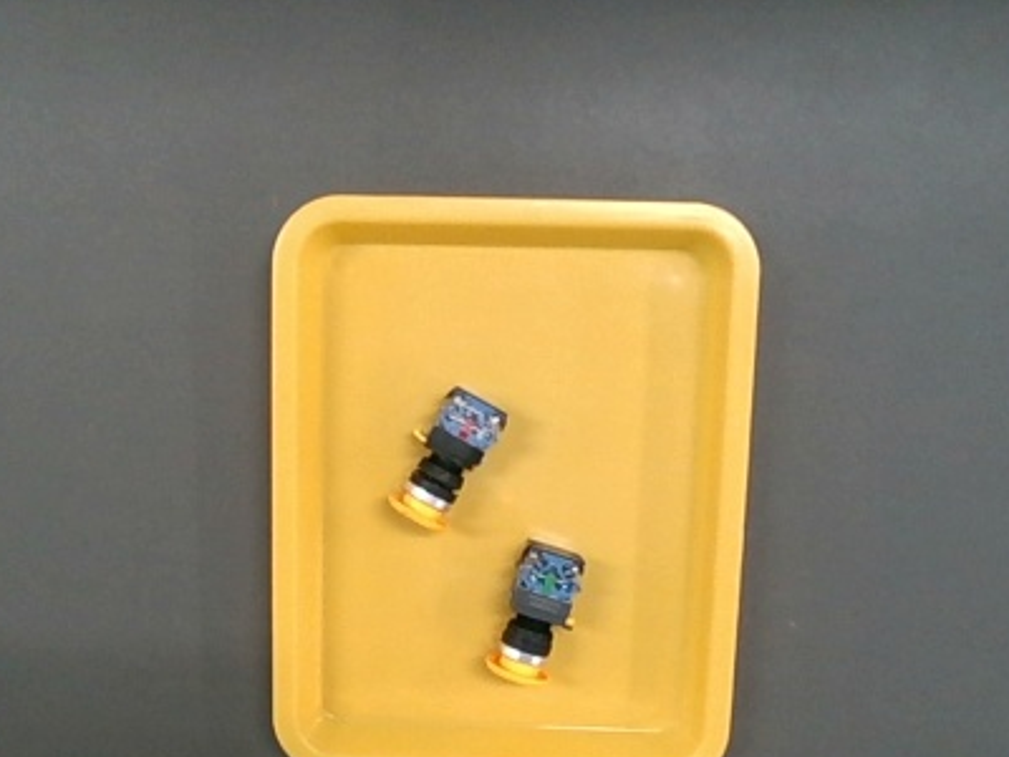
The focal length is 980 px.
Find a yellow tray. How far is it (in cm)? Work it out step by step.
Position in the image: (636, 367)
Endpoints: (271, 487), (747, 498)
Size in the image = √((747 - 271)² + (498 - 487)²) = 476 px
Actual size ≈ 26.8 cm
Distance from the camera = focal length × actual size / size in the image = 980 × 26.8 / 476 = 55.2 cm
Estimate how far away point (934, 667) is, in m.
0.576
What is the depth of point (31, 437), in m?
0.587
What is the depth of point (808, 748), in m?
0.587
